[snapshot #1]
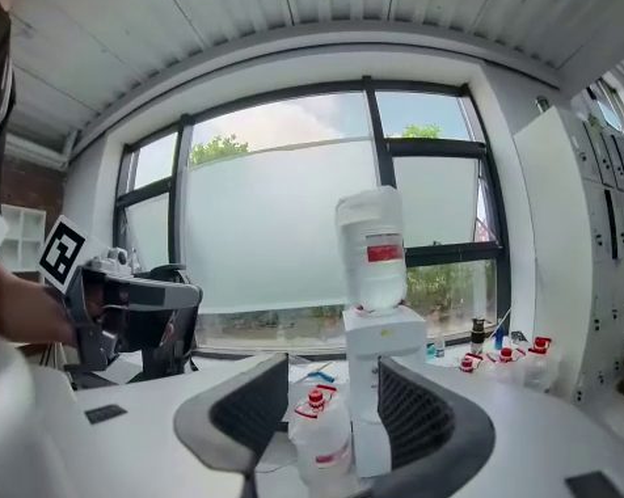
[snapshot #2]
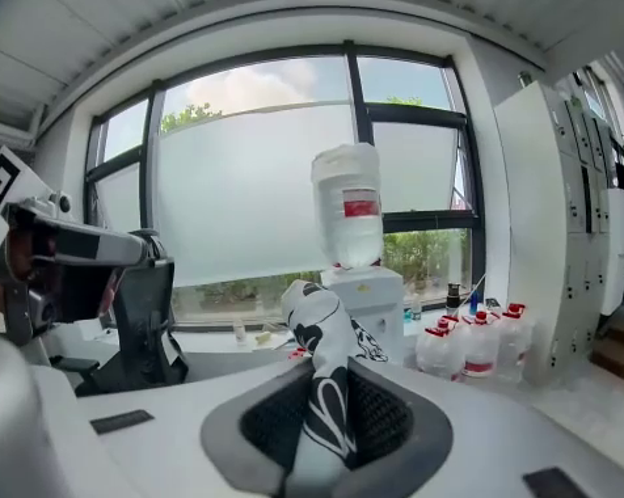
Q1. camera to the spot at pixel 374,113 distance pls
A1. 122.8 centimeters

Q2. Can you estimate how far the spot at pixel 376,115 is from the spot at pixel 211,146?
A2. 122.8 centimeters

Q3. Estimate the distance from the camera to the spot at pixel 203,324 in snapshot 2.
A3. 145.2 centimeters

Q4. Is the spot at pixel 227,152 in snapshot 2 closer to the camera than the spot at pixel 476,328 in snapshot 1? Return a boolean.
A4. False

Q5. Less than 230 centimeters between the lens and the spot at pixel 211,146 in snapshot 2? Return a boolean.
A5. True

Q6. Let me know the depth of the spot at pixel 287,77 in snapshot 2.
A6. 129.6 centimeters

